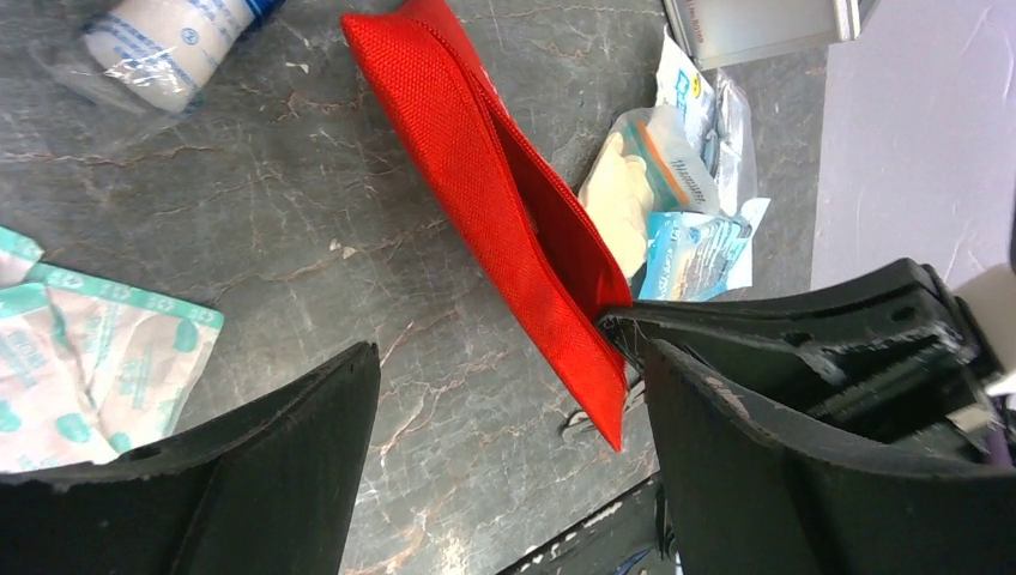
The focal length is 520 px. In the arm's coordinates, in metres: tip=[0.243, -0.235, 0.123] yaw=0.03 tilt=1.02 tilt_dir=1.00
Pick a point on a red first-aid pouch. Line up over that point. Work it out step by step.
Red first-aid pouch: at (516, 215)
Where the gripper would land: (335, 312)
Gap right in the picture: about 0.021 m
Gap up in the picture: about 0.040 m
Picture right, in the arm's axes = (cos(yaw), sin(yaw)) = (cos(0.03), sin(0.03)) = (1.000, 0.030)
Picture up, in the arm's axes = (-sin(yaw), cos(yaw)) = (-0.030, 1.000)
Move = gap right * picture right + gap up * picture up = 0.021 * (1.000, 0.030) + 0.040 * (-0.030, 1.000) = (0.020, 0.041) m
New position = tip + move = (0.243, -0.235) + (0.020, 0.041) = (0.263, -0.194) m
Distance to move = sqrt(0.020^2 + 0.041^2) = 0.046 m
Lined up before moving (within 0.02 m)? 0.046 >= 0.02, so no
